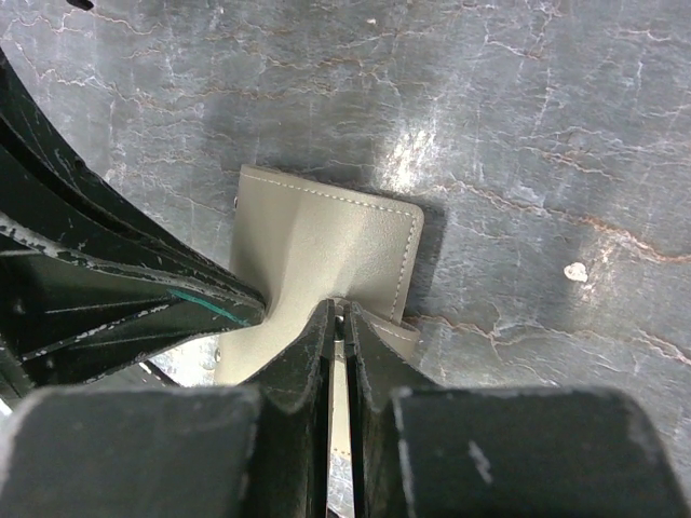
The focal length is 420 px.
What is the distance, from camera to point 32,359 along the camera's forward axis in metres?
0.13

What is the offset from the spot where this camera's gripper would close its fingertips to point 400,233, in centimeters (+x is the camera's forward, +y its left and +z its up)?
(0.1, -2.2, 2.7)

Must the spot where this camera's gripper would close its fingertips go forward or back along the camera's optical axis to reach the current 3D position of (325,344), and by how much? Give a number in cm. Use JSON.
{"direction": "back", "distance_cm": 4.6}

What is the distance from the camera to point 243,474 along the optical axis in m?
0.03

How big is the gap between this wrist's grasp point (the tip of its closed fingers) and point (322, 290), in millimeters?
18

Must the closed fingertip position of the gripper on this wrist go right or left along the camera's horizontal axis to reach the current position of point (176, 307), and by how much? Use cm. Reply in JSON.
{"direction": "left", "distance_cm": 5.7}

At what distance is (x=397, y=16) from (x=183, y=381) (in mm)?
201

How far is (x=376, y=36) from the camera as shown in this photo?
152mm

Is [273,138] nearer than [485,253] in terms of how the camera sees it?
No

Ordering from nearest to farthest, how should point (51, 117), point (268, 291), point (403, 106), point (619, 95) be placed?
point (619, 95) → point (403, 106) → point (268, 291) → point (51, 117)

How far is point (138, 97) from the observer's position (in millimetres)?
207

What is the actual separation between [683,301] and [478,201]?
68 millimetres

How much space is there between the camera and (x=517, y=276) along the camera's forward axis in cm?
14.6

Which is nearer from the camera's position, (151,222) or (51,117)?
(151,222)

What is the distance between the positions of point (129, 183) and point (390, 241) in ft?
0.49

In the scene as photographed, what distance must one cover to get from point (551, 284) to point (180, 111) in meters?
0.17

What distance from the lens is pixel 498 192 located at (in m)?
0.14

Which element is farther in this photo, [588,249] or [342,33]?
[342,33]

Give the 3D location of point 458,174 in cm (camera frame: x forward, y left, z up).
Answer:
(14.8, -4.0, 3.0)

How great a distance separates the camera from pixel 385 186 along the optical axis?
0.527 feet

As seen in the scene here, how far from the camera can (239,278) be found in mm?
169

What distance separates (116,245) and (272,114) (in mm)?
86

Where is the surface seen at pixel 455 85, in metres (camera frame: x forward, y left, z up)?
(0.144, -0.038, 0.060)

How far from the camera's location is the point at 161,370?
0.24 meters

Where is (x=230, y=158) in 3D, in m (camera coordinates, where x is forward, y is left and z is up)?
(0.189, 0.051, 0.046)

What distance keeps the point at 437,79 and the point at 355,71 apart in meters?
0.03

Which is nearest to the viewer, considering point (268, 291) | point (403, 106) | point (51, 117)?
point (403, 106)
